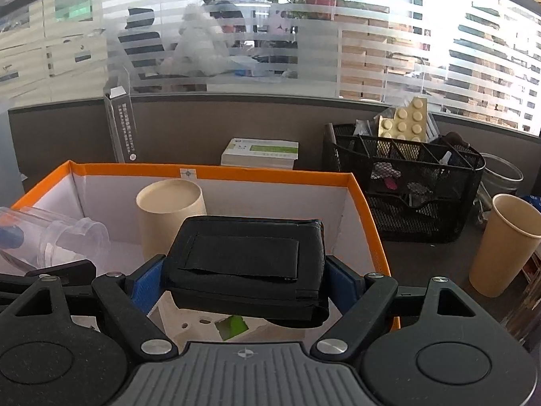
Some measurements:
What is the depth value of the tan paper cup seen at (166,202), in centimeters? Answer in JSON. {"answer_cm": 22.5}
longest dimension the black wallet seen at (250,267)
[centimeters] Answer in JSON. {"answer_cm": 6.9}
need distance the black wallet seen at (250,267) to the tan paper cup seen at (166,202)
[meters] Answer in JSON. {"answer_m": 0.122}
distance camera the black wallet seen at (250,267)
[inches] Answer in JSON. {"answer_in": 4.8}
